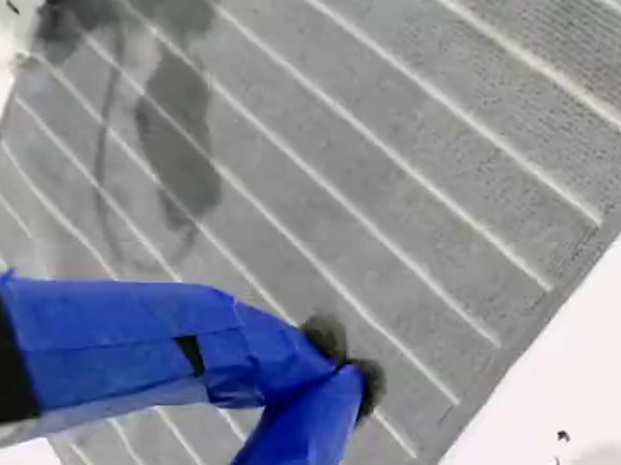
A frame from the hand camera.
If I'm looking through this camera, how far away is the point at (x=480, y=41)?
around 9.9 in
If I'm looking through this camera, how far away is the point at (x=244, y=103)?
around 12.4 in
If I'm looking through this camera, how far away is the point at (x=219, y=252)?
around 12.4 in
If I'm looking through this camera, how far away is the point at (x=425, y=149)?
around 10.2 in
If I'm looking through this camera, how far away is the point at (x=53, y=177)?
around 15.6 in
